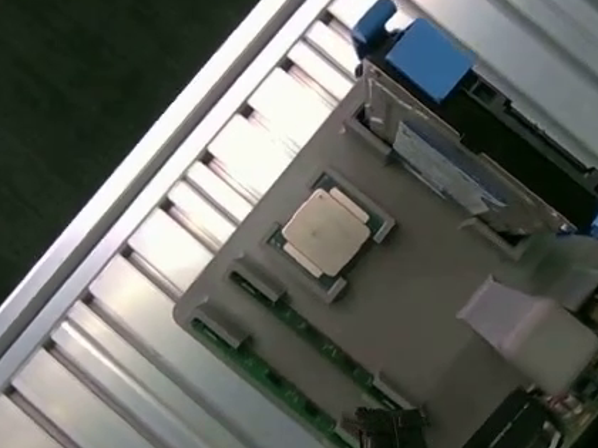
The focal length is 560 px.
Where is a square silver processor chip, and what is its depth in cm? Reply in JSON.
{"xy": [325, 231], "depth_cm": 33.8}
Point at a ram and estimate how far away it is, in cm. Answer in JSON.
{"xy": [313, 336], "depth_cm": 33.9}
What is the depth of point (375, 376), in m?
0.345
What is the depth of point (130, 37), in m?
1.235
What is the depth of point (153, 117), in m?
1.223
